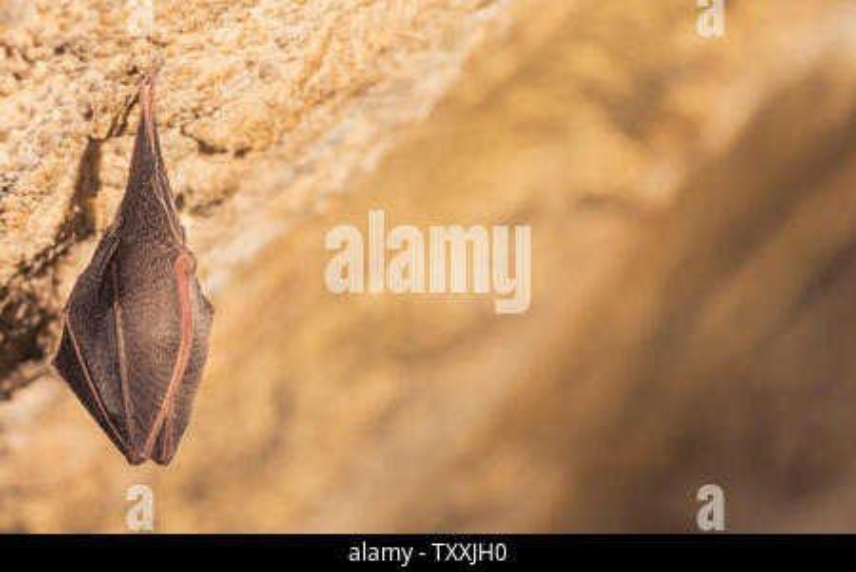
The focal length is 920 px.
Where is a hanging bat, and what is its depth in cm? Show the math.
Location: (139, 316)
Opposite edges: (132, 460), (147, 76)
Size in the image = sqrt((147 - 132)**2 + (460 - 76)**2) = 384 px
True size ~ 6.9 cm
Distance = focal length * true size / size in the image = 920 * 6.9 / 384 = 16.5 cm
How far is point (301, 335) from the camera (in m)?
0.233
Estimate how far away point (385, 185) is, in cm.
22.6
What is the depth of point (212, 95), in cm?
16.1
